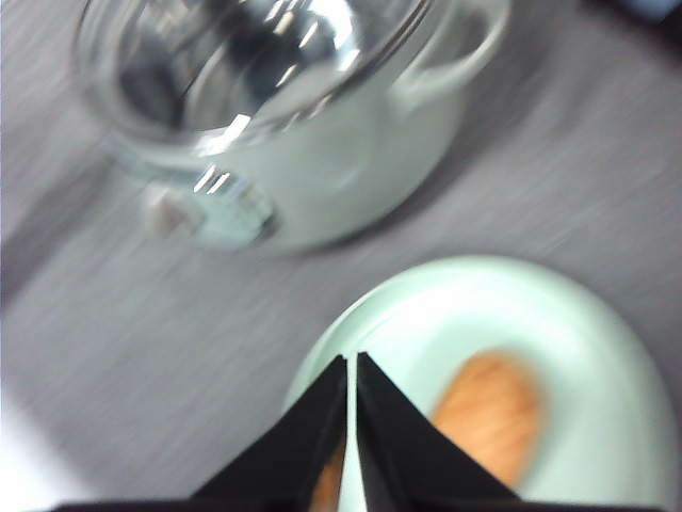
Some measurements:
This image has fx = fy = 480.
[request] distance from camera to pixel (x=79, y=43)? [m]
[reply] 0.321
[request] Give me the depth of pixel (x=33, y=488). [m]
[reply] 0.345
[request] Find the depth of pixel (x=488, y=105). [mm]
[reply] 379
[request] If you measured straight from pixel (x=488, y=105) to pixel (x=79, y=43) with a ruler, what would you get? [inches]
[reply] 11.6
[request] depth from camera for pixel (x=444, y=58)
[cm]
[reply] 26.7
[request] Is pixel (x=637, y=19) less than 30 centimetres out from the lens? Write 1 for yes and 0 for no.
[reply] 0
